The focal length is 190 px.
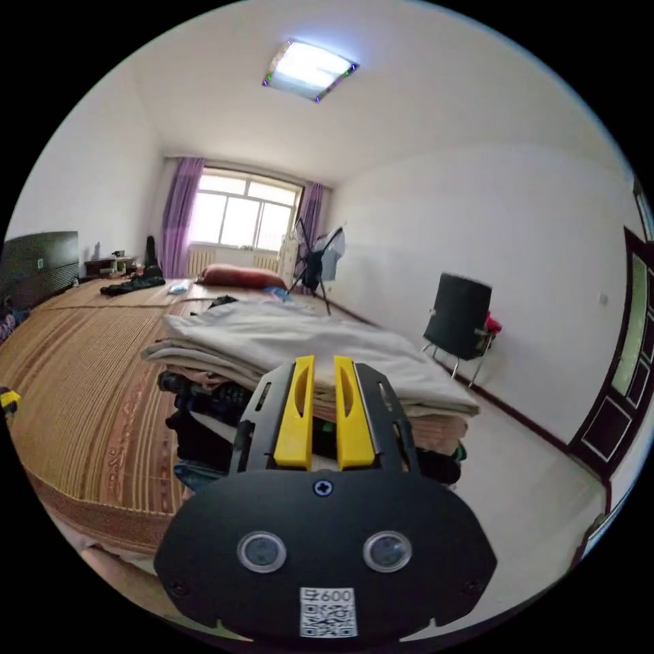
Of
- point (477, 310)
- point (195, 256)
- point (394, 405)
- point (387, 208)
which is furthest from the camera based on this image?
point (195, 256)

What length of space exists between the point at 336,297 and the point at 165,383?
407.9 centimetres

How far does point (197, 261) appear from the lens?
355.6cm

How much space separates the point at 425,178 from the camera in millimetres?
2033

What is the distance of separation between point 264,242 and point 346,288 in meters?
2.373

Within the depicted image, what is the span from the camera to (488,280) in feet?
5.365

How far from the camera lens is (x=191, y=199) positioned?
278.1 centimetres

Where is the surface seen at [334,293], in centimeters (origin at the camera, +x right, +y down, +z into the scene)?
(19.6, -93.9, 422.2)

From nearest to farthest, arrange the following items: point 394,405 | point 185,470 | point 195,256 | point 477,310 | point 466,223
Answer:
1. point 394,405
2. point 185,470
3. point 477,310
4. point 466,223
5. point 195,256

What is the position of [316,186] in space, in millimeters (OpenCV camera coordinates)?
(-241, -3748, 3964)

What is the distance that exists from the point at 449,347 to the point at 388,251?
1.975 meters

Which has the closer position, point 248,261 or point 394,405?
point 394,405

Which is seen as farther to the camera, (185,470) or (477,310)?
(477,310)

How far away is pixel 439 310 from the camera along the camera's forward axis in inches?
66.19

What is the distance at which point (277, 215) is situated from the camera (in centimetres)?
416.8

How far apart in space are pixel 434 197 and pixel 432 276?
3.799 ft

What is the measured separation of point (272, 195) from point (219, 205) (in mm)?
1306

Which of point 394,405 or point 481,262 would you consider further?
point 481,262

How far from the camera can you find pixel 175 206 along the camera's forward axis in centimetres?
266.4

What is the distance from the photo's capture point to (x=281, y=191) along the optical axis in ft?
12.830

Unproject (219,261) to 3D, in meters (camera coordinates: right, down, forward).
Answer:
(-2.438, -1.708, 3.814)

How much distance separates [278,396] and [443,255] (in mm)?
2738

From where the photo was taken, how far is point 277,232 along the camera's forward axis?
4.332 meters
